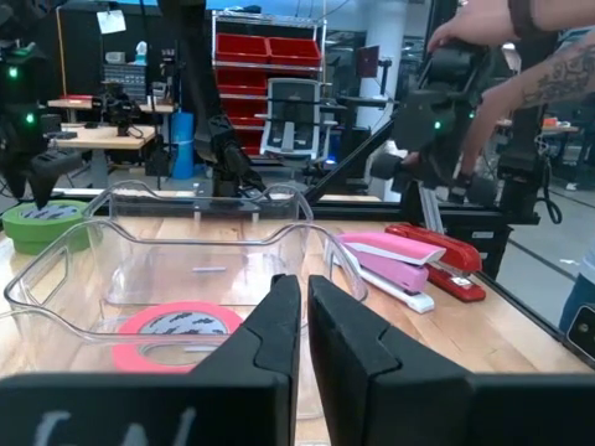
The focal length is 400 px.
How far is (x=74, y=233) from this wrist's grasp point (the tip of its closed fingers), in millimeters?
335

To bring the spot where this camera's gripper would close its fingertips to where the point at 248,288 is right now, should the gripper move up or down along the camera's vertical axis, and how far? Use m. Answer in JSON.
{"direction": "down", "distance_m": 0.062}

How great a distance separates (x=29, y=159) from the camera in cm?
50.4

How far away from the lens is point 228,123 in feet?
2.293

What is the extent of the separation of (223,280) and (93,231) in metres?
0.176

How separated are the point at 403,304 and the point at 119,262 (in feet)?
1.128

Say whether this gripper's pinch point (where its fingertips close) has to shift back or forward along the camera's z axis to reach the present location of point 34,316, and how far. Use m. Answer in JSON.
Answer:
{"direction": "forward", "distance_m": 0.129}

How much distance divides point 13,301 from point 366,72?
380.2 cm

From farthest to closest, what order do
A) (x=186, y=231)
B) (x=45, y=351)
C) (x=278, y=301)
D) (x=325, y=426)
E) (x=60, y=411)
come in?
(x=186, y=231)
(x=325, y=426)
(x=45, y=351)
(x=278, y=301)
(x=60, y=411)

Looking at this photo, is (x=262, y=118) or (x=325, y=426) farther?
(x=262, y=118)

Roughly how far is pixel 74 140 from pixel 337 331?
2.176 meters

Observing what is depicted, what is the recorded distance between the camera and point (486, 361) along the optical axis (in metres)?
0.406

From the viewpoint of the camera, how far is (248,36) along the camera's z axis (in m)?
3.291

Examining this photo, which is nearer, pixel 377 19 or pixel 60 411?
pixel 60 411

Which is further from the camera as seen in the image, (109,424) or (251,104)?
(251,104)

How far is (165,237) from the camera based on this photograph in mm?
645

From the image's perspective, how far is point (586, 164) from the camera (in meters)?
4.150

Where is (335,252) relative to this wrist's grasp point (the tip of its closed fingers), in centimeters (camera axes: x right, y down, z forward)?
(3.2, 0.7, 27.1)

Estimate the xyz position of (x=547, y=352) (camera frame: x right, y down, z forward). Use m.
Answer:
(0.257, 0.134, 0.429)

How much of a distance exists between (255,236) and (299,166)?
302.8cm

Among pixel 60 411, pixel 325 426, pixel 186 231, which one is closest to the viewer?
pixel 60 411

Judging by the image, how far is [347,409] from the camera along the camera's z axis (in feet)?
0.232

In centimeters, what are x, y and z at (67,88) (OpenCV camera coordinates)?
(-208.1, -121.7, 347.4)

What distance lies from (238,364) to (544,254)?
3.444 m

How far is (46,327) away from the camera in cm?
24.5

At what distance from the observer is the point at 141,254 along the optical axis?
1.564ft

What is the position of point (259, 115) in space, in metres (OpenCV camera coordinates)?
(-0.337, -0.934, 3.495)
